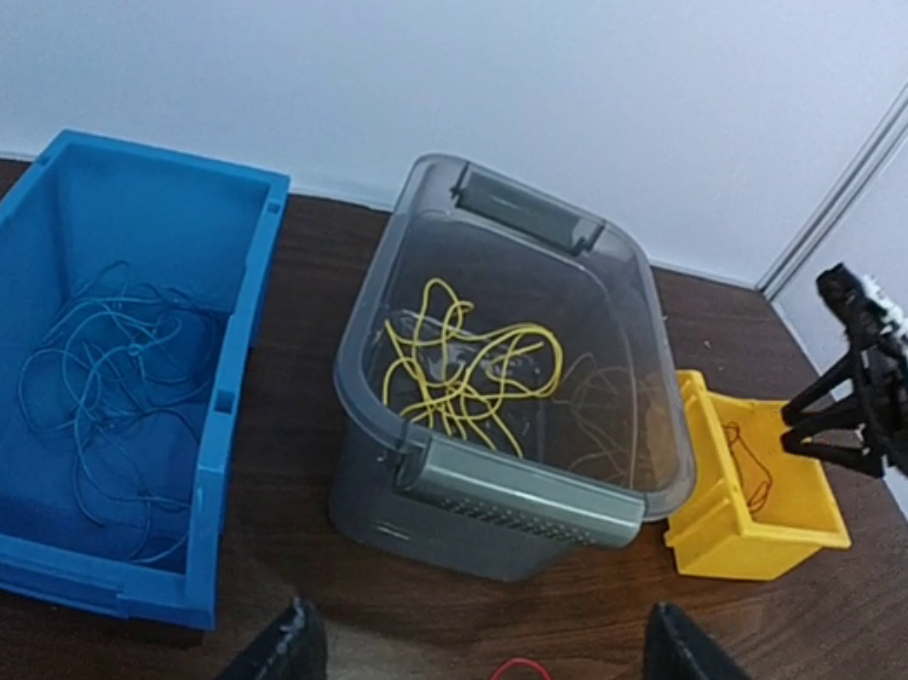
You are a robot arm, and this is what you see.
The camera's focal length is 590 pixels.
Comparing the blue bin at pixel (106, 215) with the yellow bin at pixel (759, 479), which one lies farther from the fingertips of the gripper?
yellow bin
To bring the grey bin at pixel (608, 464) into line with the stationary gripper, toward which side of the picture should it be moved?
left
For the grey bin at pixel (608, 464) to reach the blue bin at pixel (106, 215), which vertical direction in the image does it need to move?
up
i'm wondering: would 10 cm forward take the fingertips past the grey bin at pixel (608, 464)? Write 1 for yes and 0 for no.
0
